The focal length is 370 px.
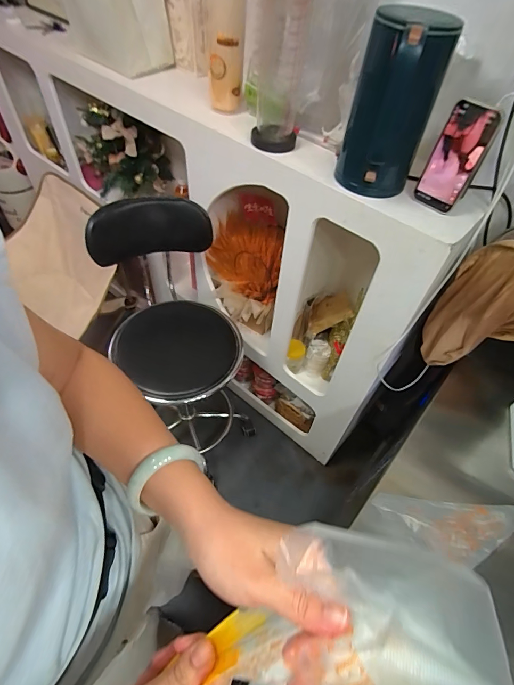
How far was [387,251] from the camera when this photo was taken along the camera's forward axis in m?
0.72

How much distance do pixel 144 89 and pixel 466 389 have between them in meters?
1.11

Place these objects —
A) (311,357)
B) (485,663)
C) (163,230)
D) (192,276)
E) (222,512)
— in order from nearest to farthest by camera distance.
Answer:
(485,663) → (222,512) → (163,230) → (311,357) → (192,276)

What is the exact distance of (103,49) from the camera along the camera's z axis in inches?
42.10

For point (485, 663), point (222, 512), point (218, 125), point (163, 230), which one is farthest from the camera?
point (163, 230)

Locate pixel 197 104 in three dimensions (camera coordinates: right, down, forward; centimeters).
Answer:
(-14.5, -58.5, 95.9)

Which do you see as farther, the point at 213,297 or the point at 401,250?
the point at 213,297

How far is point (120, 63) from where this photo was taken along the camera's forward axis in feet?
3.48

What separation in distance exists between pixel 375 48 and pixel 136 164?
100.7 centimetres

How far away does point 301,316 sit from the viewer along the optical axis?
1.17 m

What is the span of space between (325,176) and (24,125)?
158.4 cm

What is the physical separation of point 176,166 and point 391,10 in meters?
1.05

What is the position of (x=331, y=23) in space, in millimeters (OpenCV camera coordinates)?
(139, -583, 719)

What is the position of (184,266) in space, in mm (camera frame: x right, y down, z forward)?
(-295, -302, 1526)

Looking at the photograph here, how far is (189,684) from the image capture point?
0.21m

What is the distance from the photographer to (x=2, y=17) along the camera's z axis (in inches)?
54.04

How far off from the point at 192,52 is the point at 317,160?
21.98 inches

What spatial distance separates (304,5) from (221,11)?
25.6cm

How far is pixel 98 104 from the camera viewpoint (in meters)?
1.27

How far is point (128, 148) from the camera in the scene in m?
1.26

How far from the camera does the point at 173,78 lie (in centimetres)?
107.1

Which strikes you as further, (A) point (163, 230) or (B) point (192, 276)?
(B) point (192, 276)

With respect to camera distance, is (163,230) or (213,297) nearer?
(163,230)
